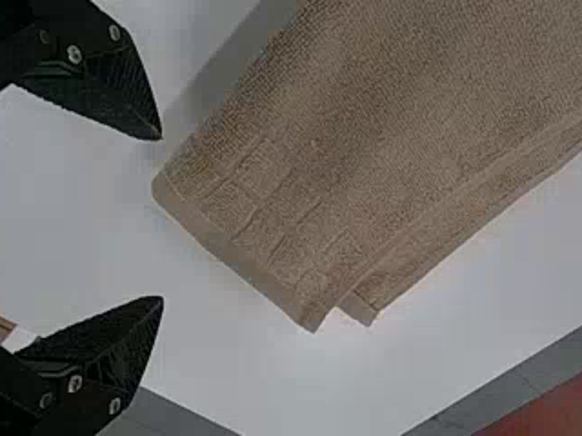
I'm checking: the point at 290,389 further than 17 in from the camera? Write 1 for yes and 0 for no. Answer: 0
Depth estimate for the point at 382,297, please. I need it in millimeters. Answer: 277 mm.
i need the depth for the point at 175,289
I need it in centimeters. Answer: 27.4 cm.
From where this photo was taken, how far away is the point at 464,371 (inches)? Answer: 13.3 in.
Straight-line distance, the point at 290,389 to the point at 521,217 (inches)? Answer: 8.9 in.
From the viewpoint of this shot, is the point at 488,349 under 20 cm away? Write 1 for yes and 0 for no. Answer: 0
